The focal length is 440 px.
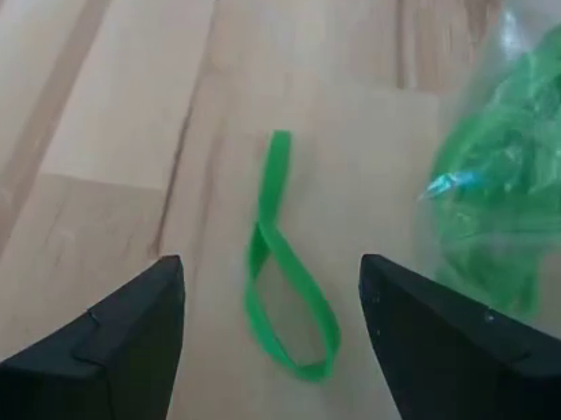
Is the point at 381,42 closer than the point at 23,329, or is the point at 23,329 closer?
the point at 23,329

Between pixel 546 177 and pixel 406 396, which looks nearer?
pixel 406 396

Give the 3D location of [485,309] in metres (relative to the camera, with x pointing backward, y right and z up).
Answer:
(-0.082, 0.036, -0.017)

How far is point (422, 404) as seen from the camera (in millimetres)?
83

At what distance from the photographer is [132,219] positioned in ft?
0.47

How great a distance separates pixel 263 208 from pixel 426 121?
75 millimetres

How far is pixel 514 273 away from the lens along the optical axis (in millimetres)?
138

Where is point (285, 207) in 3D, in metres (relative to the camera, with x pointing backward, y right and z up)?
(-0.152, 0.001, 0.001)

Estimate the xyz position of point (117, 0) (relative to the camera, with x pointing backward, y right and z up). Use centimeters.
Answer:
(-18.6, -7.2, 9.2)

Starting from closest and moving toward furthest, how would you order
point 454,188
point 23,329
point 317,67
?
point 23,329, point 454,188, point 317,67

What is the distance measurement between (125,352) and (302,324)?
0.08 m

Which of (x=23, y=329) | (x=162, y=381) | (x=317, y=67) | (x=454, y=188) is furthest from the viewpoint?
(x=317, y=67)

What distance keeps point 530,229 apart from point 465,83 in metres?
0.07

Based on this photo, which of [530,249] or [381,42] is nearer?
[530,249]

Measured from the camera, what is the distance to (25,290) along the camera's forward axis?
0.427ft

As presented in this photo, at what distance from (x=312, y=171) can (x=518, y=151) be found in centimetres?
6.7

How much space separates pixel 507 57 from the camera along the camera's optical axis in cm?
19.3

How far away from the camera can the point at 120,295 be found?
0.08m

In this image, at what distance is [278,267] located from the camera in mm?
143

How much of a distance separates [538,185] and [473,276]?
38 mm

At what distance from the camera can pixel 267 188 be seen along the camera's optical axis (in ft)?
0.49

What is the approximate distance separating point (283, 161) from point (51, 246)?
0.08 meters

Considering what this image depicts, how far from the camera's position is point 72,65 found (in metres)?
0.17
